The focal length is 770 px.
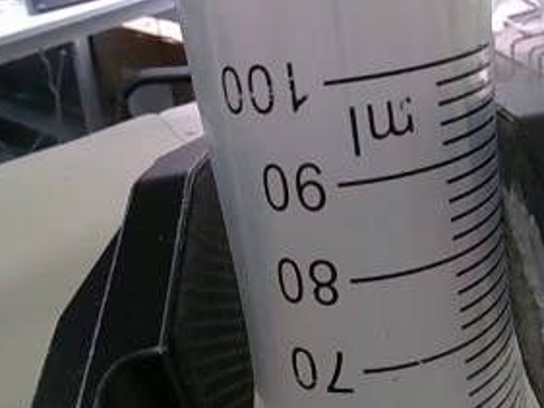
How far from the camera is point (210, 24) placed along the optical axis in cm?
7.7

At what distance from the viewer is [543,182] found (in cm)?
7.1

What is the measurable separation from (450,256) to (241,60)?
0.097ft

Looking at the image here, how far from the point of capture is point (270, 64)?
0.074m

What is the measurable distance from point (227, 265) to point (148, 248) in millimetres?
14

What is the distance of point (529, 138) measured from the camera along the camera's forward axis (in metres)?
0.077

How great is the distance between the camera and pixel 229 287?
0.279ft

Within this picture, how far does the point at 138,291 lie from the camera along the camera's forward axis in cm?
7.0

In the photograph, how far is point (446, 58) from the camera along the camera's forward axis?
0.074 m

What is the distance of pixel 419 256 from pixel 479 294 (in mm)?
10

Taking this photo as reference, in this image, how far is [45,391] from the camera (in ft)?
0.212

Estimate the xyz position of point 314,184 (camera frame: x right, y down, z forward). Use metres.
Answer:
(0.004, -0.002, 0.076)

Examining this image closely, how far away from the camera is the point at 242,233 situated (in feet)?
0.274

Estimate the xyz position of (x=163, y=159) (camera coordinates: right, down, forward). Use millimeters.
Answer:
(-13, -5, 89)

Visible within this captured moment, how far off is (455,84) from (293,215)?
0.021 m

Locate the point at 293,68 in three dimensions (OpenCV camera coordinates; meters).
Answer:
(0.002, -0.013, 0.073)

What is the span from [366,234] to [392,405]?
2.1 cm
